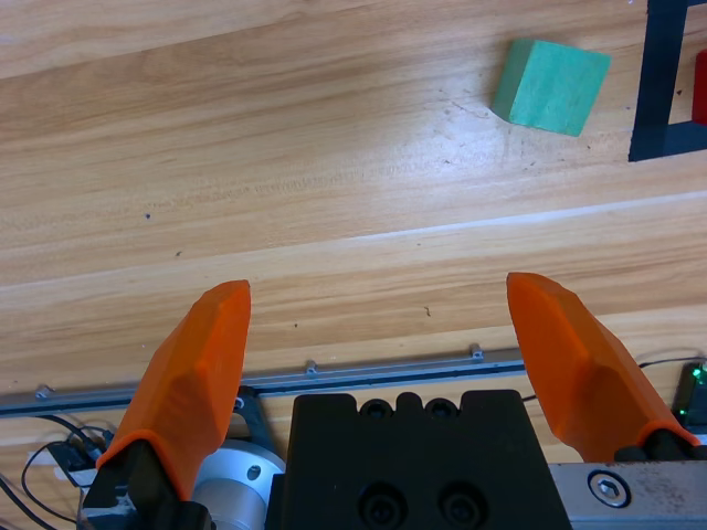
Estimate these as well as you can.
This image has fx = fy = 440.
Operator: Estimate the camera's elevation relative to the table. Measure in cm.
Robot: 28.2
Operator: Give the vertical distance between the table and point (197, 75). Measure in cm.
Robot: 0.0
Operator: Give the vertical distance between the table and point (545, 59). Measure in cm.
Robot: 4.0
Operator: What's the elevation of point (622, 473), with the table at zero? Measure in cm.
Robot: 23.4
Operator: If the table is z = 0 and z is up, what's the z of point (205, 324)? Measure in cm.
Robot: 19.6
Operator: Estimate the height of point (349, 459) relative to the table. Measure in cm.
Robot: 23.6
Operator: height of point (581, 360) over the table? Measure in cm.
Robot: 20.5
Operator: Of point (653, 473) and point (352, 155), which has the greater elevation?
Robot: point (653, 473)
